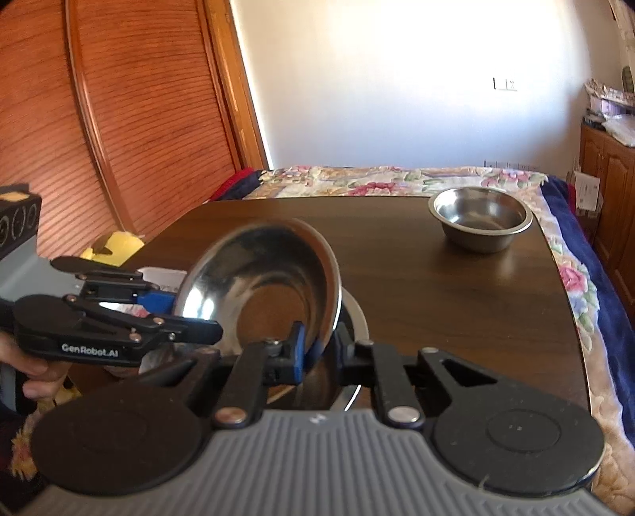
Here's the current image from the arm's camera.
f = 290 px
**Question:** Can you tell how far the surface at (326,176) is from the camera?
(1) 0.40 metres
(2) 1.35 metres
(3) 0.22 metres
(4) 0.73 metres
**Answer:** 2

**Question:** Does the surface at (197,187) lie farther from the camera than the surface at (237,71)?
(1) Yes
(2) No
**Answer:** 2

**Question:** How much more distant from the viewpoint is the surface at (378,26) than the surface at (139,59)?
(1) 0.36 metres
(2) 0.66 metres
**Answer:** 2

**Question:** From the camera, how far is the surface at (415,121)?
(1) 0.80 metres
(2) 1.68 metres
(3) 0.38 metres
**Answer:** 2

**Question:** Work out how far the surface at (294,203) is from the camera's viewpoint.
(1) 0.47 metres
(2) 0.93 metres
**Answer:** 1

